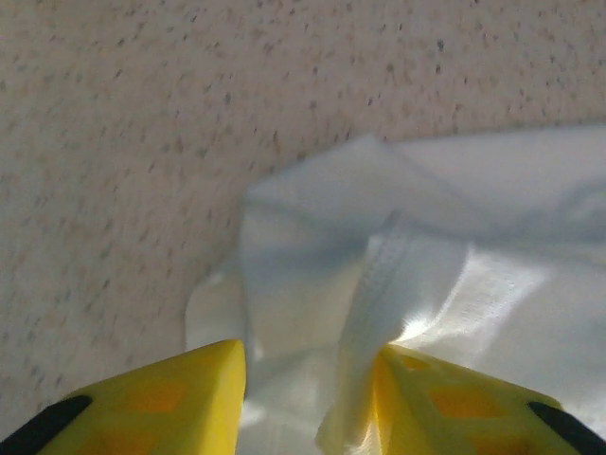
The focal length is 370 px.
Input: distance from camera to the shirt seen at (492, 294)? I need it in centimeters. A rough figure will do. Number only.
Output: 14
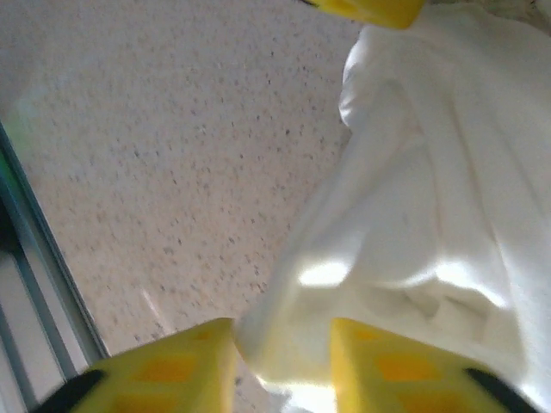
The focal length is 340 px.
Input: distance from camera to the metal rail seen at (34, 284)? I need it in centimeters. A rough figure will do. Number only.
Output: 25
